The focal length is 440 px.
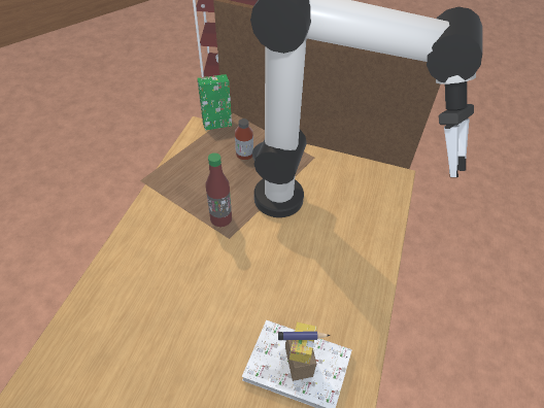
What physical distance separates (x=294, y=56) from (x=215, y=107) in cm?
56.7

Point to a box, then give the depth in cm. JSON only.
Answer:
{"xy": [214, 101], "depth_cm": 143.0}

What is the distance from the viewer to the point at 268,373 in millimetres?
945

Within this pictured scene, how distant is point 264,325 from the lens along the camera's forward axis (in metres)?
1.02

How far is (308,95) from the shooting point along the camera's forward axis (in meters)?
1.66

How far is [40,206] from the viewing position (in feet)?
7.44

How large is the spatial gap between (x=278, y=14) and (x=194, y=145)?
0.68m

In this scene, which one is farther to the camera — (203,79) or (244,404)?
(203,79)

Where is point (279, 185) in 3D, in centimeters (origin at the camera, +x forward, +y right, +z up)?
(120.5, 2.2, 4.6)

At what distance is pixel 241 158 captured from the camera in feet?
4.63

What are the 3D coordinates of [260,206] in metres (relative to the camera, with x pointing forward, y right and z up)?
(1.261, -0.032, -0.009)

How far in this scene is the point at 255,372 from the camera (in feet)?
3.11

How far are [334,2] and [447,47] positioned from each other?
0.24m

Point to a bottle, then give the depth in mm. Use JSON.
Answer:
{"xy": [217, 193], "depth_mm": 1136}

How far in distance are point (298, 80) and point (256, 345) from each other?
0.59m

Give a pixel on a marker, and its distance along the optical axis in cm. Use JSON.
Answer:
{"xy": [301, 335], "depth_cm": 85.4}

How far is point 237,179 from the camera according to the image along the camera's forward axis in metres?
1.36

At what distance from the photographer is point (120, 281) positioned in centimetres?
112.0

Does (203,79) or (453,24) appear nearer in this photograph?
(453,24)
